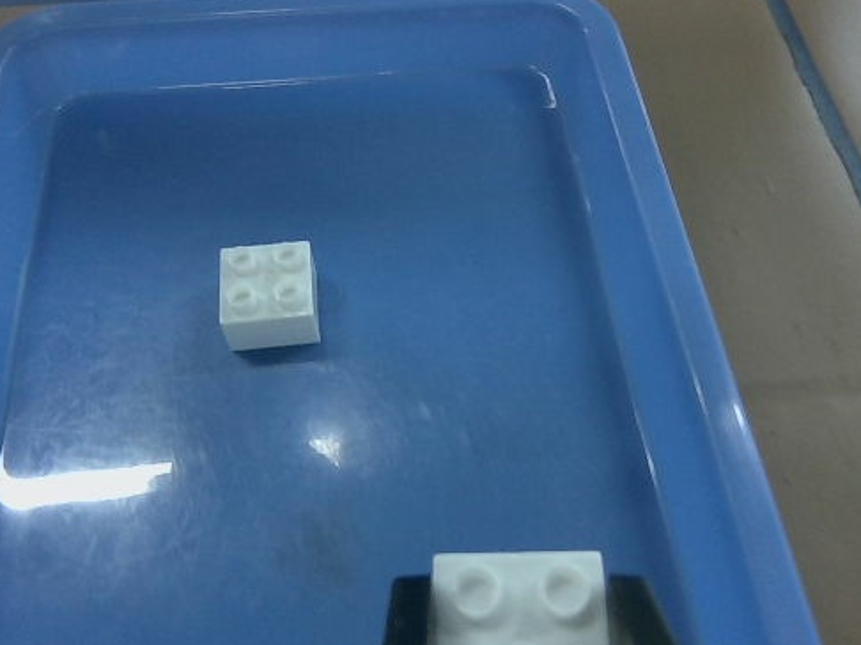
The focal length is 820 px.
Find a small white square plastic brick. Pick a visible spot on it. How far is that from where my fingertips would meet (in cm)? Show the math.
Where the fingertips would meet: pixel (519, 628), depth ≈ 16.0 cm
Small white square plastic brick: pixel (268, 282), depth ≈ 28.9 cm
Ahead = object depth - fingertip depth = 28.9 - 16.0 = 12.9 cm
Right of the fingertips ≈ -7.9 cm
Down from the fingertips ≈ -7.5 cm
Straight-line distance = sqrt(ahead^2 + right^2 + down^2) = sqrt(12.9^2 + (-7.9)^2 + (-7.5)^2) = 16.9 cm
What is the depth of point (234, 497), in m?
0.270
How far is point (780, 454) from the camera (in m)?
0.284
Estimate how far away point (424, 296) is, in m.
0.312
